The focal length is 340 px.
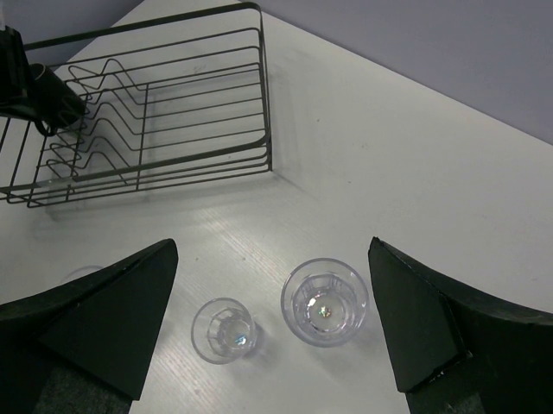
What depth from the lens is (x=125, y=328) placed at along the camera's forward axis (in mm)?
103

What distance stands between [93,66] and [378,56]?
1.710ft

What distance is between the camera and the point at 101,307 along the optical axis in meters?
0.089

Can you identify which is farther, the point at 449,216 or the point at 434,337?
the point at 449,216

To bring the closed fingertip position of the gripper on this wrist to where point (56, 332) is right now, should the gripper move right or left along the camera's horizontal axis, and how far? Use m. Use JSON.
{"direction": "left", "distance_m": 0.043}

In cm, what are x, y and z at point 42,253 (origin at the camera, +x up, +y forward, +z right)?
(-6.9, 48.4, -34.7)

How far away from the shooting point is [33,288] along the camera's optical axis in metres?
0.463

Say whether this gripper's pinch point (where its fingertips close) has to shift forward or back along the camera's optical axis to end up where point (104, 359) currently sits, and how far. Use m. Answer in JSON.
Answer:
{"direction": "back", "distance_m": 0.058}

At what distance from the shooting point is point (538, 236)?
40.6cm

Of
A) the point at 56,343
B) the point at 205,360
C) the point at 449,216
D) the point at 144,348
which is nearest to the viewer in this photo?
the point at 56,343

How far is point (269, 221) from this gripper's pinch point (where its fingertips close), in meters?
0.311

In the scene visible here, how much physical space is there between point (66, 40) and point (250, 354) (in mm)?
524

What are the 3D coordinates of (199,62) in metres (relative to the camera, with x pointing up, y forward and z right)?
(0.253, 0.599, -0.150)

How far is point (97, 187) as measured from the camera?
0.517 m

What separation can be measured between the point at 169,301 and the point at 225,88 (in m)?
0.347

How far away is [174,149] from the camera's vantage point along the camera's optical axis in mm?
526

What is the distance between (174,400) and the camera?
382 mm

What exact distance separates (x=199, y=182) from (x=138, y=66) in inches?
11.32

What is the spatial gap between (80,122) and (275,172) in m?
0.350

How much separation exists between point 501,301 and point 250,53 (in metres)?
0.596

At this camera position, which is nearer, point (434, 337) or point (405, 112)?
point (434, 337)

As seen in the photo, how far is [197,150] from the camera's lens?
1.705 ft

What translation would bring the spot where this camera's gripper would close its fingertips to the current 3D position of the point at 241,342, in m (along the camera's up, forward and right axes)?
(-0.143, 0.248, -0.044)

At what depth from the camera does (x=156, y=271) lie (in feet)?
0.416

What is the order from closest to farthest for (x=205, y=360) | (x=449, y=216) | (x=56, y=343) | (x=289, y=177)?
(x=56, y=343), (x=205, y=360), (x=449, y=216), (x=289, y=177)

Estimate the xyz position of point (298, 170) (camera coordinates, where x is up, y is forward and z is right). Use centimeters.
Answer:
(5.0, 48.7, 2.1)
